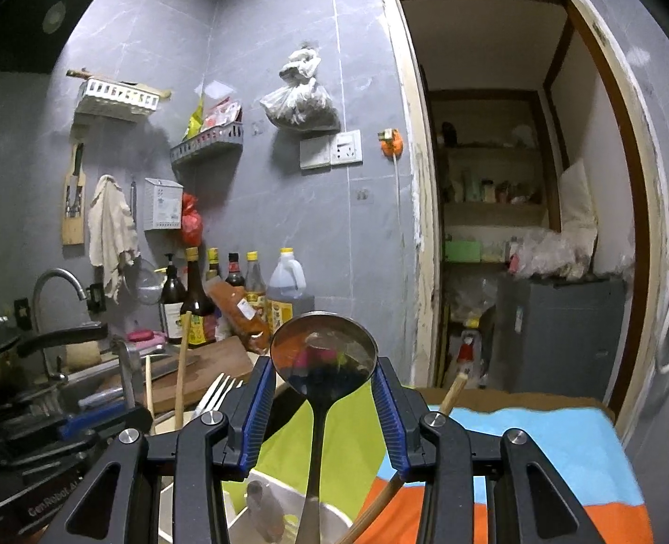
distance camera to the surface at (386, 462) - 0.269 metres
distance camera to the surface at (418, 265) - 0.653 metres
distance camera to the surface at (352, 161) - 0.673 metres
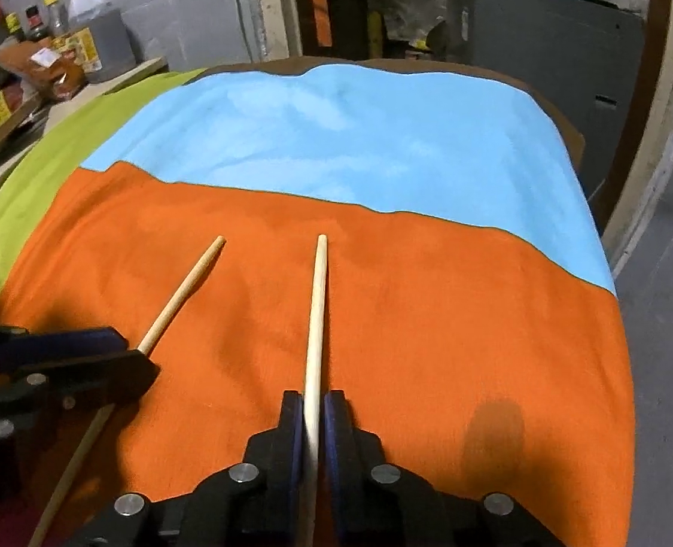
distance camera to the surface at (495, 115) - 0.218 metres
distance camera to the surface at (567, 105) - 0.756 metres
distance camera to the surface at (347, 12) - 1.058 metres
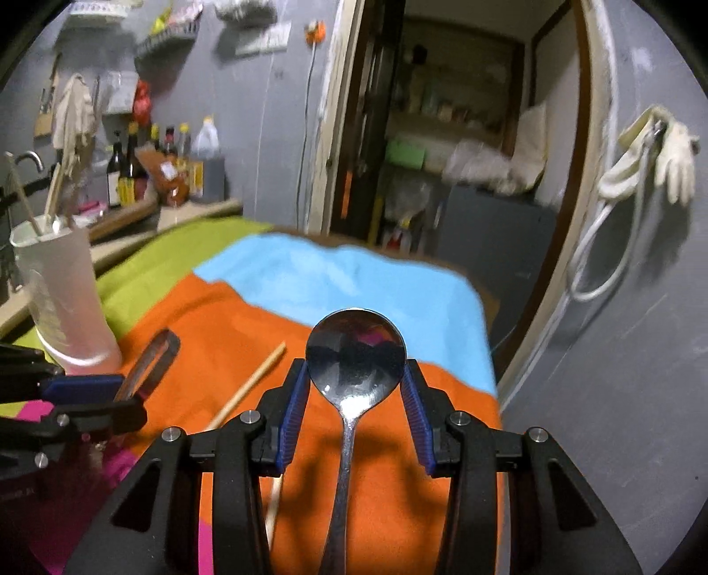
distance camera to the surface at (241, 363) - 0.203 metres
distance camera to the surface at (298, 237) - 0.433 metres
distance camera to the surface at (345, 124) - 0.618 metres
